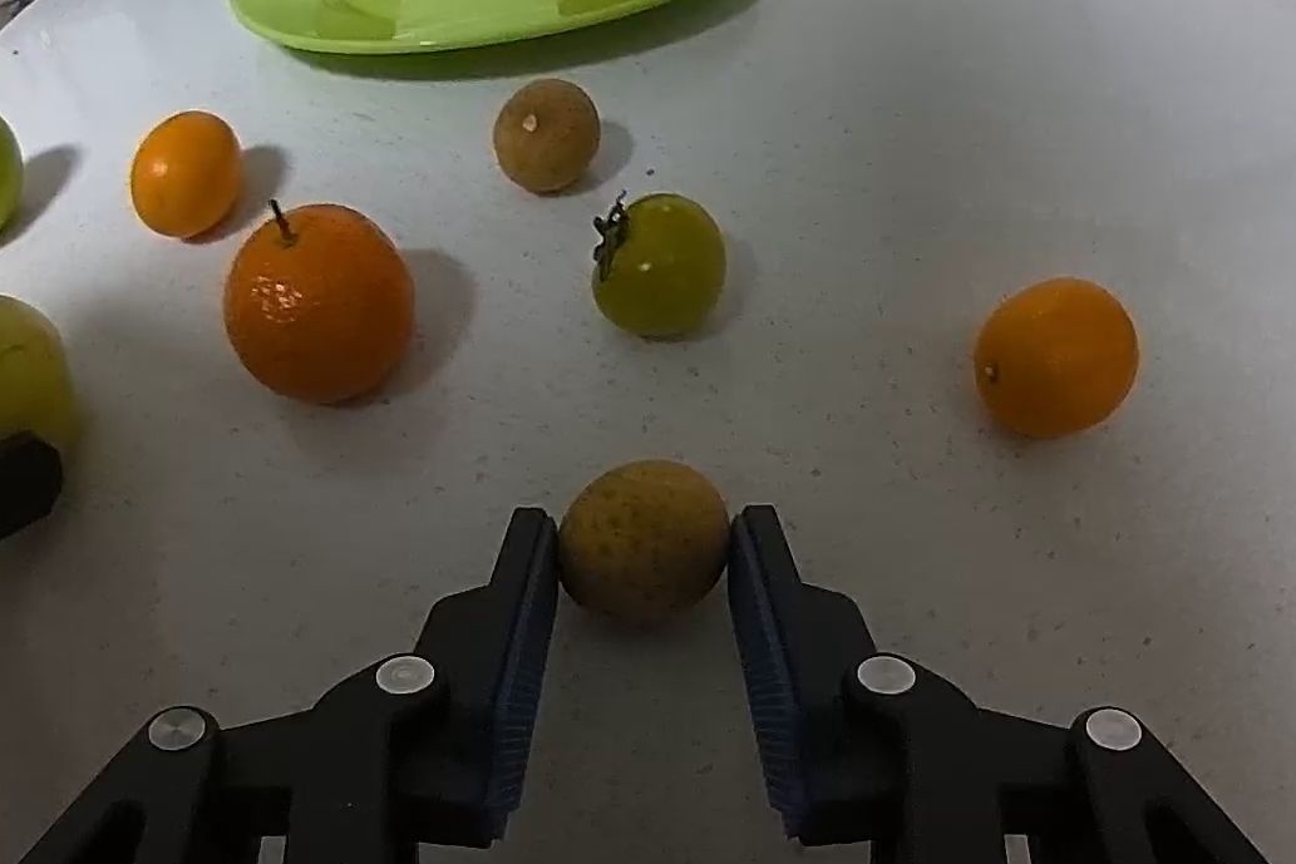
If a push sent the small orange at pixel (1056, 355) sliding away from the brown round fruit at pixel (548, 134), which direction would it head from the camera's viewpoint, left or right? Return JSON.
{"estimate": "right"}
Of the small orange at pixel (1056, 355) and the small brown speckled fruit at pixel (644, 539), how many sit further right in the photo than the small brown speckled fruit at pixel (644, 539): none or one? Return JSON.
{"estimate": "one"}
